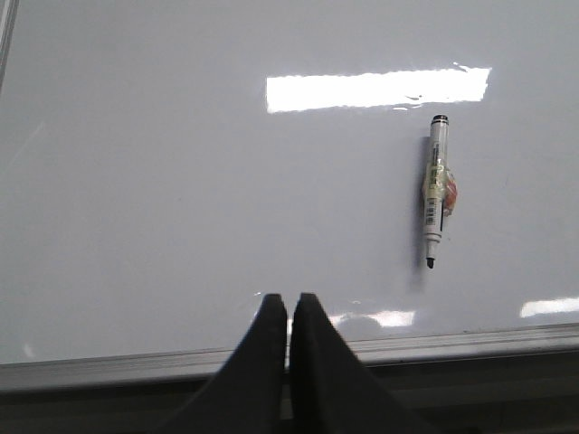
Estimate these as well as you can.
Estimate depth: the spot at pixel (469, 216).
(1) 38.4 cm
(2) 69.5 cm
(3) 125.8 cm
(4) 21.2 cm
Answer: 1
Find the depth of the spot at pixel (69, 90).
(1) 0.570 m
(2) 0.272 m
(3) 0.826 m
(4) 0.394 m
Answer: 4
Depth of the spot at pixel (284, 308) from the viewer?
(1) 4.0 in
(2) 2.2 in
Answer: 1
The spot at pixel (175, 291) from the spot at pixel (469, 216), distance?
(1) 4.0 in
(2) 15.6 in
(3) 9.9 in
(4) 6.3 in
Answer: 3
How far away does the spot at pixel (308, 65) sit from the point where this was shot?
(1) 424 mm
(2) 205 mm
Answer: 1
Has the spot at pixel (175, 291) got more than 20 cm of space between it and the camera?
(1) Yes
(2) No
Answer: 1
